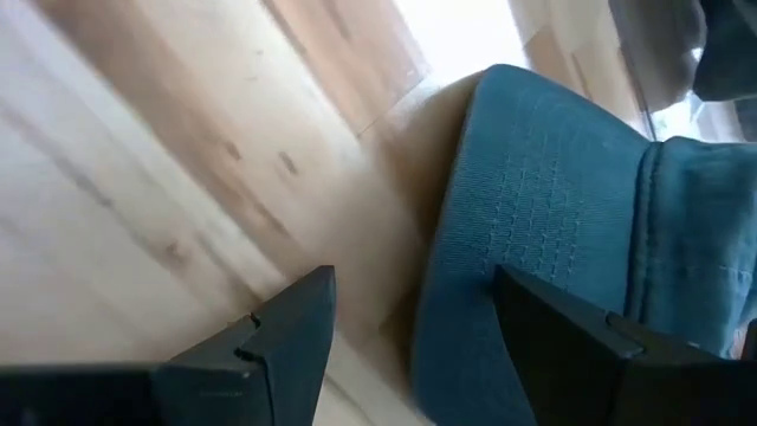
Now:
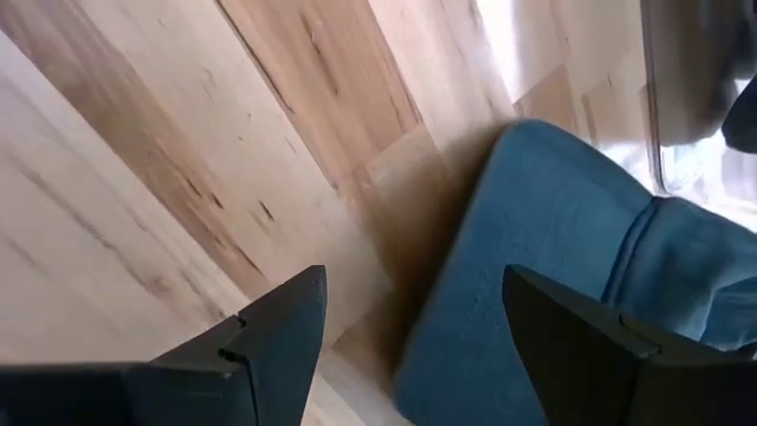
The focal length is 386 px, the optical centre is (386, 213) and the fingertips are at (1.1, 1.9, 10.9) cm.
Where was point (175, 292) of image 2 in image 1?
[190, 261]
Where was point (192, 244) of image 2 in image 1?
[208, 203]
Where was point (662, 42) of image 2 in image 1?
[624, 8]
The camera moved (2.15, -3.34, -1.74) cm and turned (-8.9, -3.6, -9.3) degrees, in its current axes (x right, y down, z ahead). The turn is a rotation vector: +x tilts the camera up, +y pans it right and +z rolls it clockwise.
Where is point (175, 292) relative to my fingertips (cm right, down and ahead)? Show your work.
In image 1: (190, 261)
Lens distortion: small
Corrected for the turn = (190, 261) rotated by (8.9, 3.6, 9.3) degrees = (220, 171)
Shift in y = 171 - 292 = -121 px
Pixels from centre = 171 - 213 = -42 px
Depth = (focal length · move down - pixels from centre · move ahead) / shift = (386 · (-3.34) - (-42) · (-1.74)) / (-121) = (-1289.24 - 73.08) / (-121) = -1362.32 / (-121) = 11.3 cm
Right of the camera = (x - centre x) · depth / focal length = (175 - 386) · 11.3 / 386 = -6.2 cm
Down from the camera = (y - centre y) · depth / focal length = (292 - 213) · 11.3 / 386 = 2.3 cm
Offset = (right, down, depth) - fingertips = (-6.2, 2.3, 11.3) - (1.1, 1.9, 10.9) = (-7.3, 0.4, 0.4) cm
Would the fingertips close on that exact spot? no
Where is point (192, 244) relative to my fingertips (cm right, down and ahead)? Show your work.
In image 1: (208, 203)
Lens distortion: small
Corrected for the turn = (208, 203) rotated by (8.9, 3.6, 9.3) degrees = (242, 117)
Shift in y = 117 - 244 = -127 px
Pixels from centre = 117 - 213 = -96 px
Depth = (focal length · move down - pixels from centre · move ahead) / shift = (386 · (-3.34) - (-96) · (-1.74)) / (-127) = (-1289.24 - 167.04) / (-127) = -1456.28 / (-127) = 11.5 cm
Right of the camera = (x - centre x) · depth / focal length = (192 - 386) · 11.5 / 386 = -5.8 cm
Down from the camera = (y - centre y) · depth / focal length = (244 - 213) · 11.5 / 386 = 0.9 cm
Offset = (right, down, depth) - fingertips = (-5.8, 0.9, 11.5) - (1.1, 1.9, 10.9) = (-6.9, -1.0, 0.6) cm
Would the fingertips close on that exact spot? no
